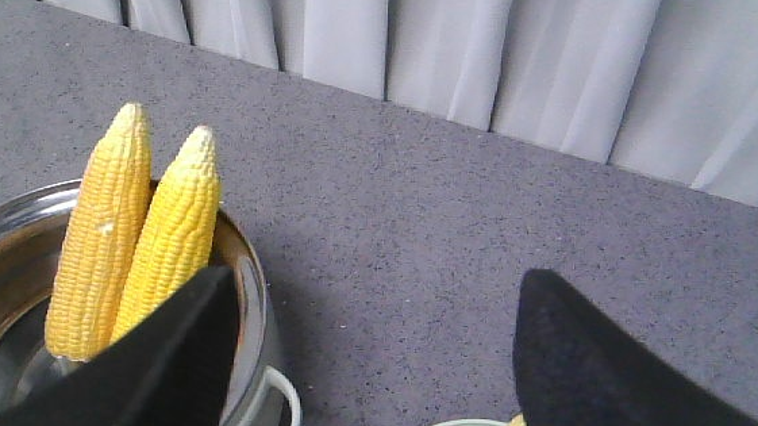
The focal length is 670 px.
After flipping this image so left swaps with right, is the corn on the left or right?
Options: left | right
right
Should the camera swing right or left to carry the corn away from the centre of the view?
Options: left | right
right
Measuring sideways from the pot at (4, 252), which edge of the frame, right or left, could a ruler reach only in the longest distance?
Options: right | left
right
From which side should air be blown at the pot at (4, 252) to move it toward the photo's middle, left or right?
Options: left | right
left
